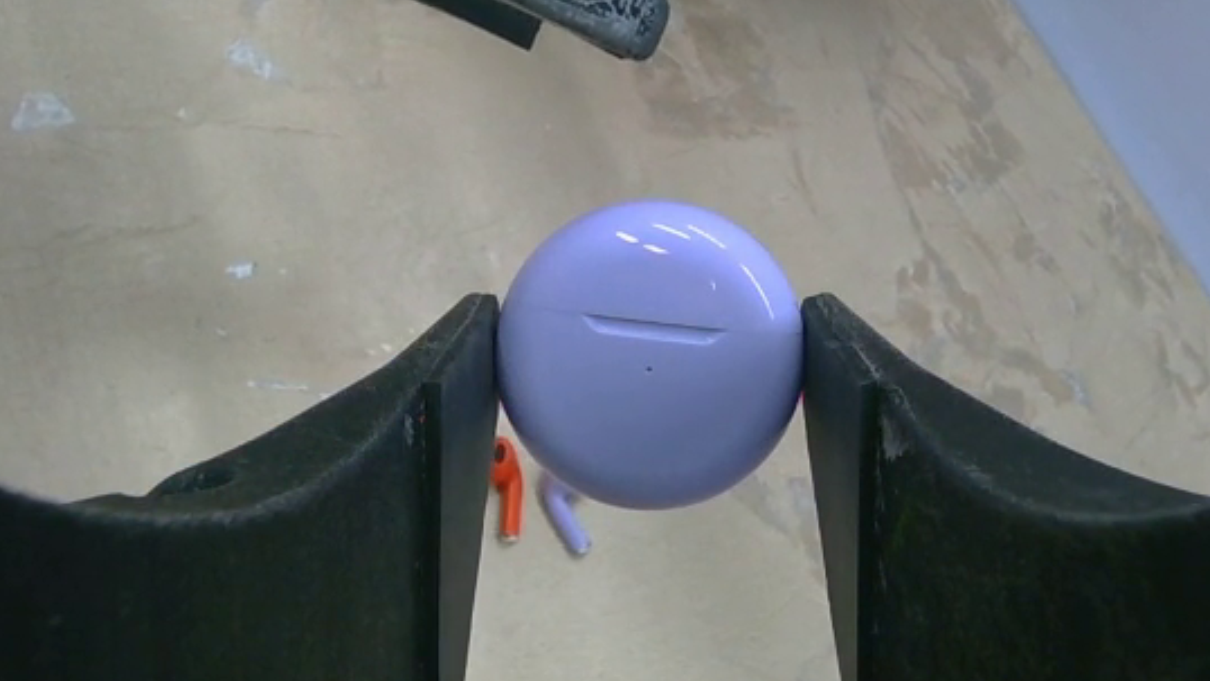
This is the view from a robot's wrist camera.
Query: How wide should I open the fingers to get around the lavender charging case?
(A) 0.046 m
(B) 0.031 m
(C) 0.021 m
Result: A
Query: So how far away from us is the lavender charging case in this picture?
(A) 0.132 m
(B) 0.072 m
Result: A
